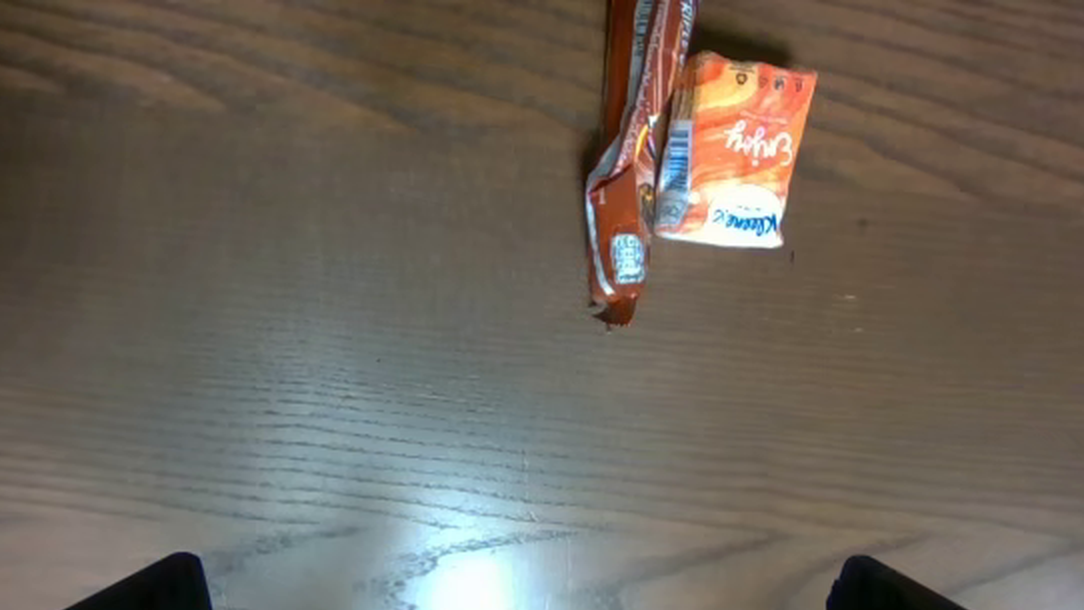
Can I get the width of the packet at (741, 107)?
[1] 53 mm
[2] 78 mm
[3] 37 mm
[1] 53 mm

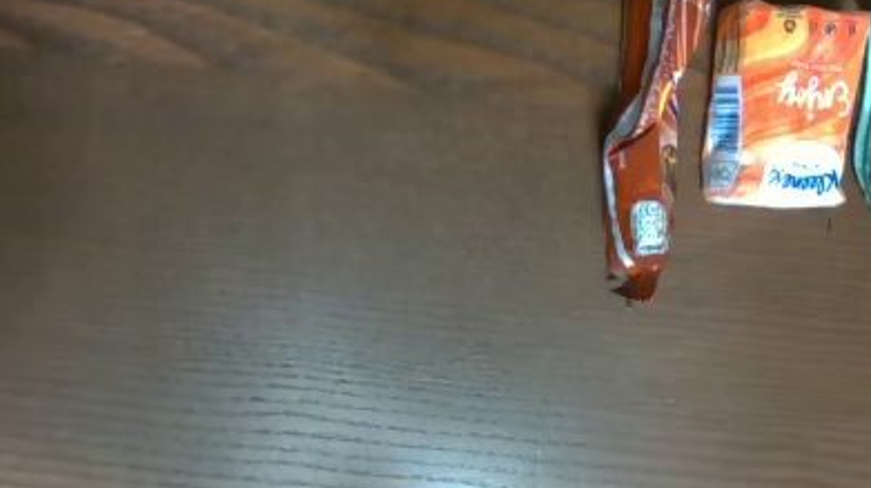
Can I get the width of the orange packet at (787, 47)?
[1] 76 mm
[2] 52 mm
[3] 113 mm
[2] 52 mm

